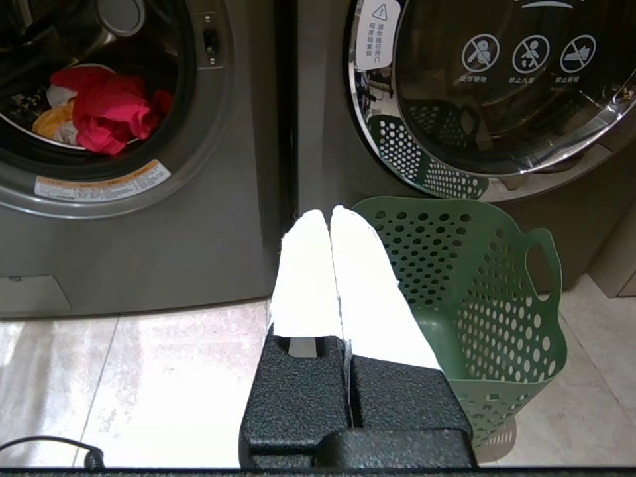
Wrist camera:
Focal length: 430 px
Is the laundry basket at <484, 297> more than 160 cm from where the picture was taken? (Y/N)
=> N
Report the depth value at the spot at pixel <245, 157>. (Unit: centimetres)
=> 73.4 cm
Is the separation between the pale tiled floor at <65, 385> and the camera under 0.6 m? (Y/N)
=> N
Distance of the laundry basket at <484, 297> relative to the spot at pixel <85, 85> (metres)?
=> 0.859 m
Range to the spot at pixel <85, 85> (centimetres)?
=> 80.1 cm
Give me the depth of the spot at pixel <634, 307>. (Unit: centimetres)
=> 102.1 cm
